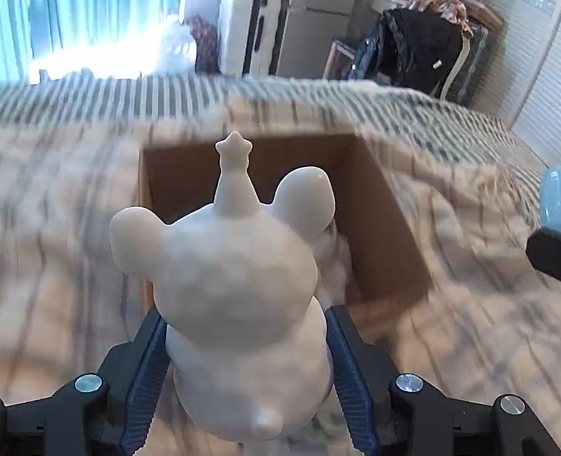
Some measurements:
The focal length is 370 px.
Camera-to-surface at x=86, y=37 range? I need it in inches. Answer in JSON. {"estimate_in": 73.9}
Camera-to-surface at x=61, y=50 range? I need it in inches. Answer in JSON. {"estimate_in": 73.2}
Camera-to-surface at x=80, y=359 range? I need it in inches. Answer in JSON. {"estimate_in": 9.9}
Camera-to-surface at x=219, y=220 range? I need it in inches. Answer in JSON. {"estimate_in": 3.4}
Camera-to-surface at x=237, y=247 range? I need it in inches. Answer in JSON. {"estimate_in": 3.2}
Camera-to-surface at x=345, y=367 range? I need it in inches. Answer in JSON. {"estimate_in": 3.5}
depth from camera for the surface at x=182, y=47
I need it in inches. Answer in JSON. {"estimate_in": 60.0}
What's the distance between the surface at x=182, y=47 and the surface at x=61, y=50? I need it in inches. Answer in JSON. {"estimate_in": 41.5}
